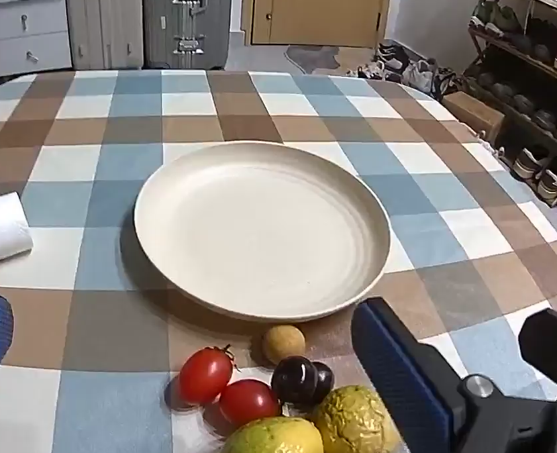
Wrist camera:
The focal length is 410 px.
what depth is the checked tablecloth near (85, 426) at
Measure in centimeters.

I'd say 18.9 centimeters.

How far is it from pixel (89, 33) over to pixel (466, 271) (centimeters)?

It's about 152.8 centimeters.

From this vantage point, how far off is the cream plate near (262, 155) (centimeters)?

Close to 38.2 centimeters.

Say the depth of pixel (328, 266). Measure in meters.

0.312 meters.

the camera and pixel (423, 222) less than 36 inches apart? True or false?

True.

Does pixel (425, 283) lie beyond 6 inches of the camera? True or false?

True.

